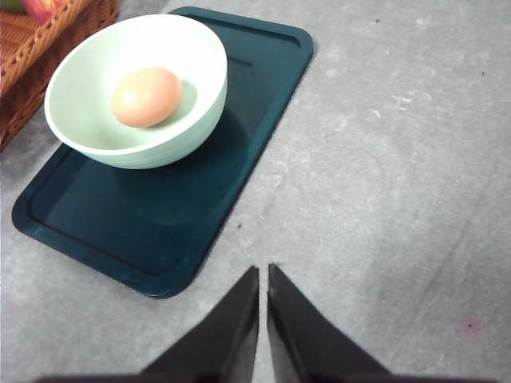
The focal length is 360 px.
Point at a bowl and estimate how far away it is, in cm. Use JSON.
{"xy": [176, 43], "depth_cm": 29.7}
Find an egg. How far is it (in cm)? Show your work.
Pixel: (146, 97)
Opposite edges: (121, 122), (171, 71)
Size in the image = √((171 - 121)² + (122 - 71)²) = 71 px
True size ≈ 5.6 cm
Distance from the camera = focal length · true size / size in the image = 360 · 5.6 / 71 = 28.4 cm
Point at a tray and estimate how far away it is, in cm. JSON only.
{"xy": [144, 227], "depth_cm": 26.9}
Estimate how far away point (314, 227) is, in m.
0.257
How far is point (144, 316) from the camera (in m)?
0.242
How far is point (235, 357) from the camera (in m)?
0.073
